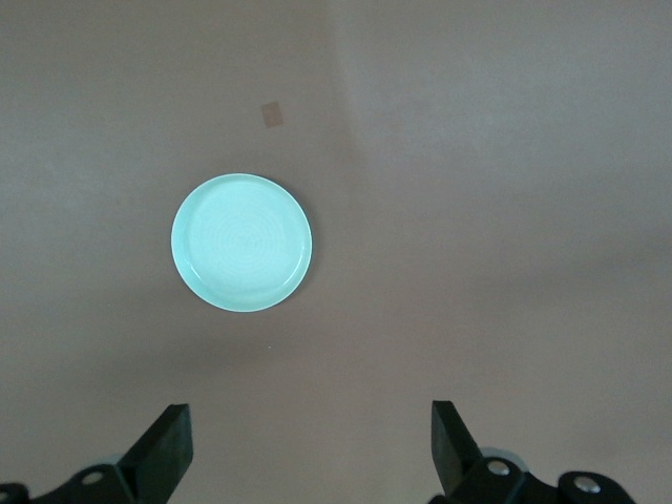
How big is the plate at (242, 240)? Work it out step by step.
Real span ~ 18.6 cm
Opposite edges: (171, 242), (311, 242)
Span in the image = 311 - 171 = 140 px
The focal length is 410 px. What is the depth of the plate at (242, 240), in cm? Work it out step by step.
Distance = focal length * real span / span in the image = 410 * 18.6 / 140 = 54.5 cm
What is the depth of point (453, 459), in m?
0.12
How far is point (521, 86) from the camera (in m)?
0.53
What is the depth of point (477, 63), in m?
0.53
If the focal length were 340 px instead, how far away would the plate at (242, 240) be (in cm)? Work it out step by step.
Distance = focal length * real span / span in the image = 340 * 18.6 / 140 = 45.2 cm
